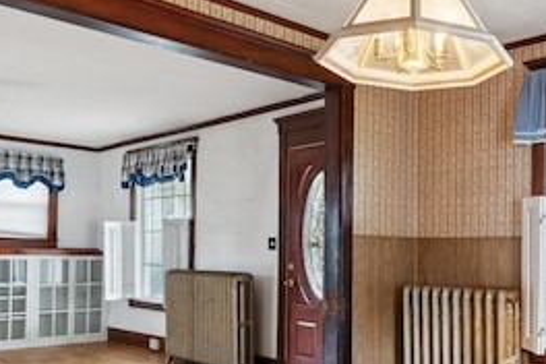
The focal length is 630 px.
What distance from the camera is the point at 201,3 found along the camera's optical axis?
3.80m

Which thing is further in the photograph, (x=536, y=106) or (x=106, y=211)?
(x=106, y=211)

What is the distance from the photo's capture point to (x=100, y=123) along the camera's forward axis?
752 cm

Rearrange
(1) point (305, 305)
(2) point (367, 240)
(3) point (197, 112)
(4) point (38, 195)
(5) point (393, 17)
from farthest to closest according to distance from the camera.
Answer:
(4) point (38, 195) > (3) point (197, 112) > (1) point (305, 305) > (2) point (367, 240) > (5) point (393, 17)

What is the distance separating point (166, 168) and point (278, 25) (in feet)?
12.6

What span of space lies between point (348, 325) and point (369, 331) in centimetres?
19

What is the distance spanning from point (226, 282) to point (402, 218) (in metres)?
2.20

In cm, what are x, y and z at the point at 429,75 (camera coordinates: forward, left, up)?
(219, -54, 37)

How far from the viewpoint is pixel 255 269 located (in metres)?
6.40

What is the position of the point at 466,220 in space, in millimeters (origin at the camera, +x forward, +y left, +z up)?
(4276, -1350, -260)

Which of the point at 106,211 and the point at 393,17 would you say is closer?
the point at 393,17

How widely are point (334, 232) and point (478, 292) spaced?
1059 millimetres

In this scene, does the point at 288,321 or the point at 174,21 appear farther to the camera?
the point at 288,321

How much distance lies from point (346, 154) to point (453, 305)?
1254 millimetres

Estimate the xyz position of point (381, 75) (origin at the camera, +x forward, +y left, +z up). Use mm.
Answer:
(2238, -386, 368)

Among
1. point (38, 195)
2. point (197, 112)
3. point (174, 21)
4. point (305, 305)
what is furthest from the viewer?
point (38, 195)

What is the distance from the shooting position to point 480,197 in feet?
13.8

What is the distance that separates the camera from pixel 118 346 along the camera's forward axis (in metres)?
8.29

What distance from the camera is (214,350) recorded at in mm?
6211

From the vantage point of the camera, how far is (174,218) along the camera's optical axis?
7687mm

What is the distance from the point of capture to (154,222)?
8.19 metres

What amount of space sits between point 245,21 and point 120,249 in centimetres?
511

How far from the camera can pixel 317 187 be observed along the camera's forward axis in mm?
5788
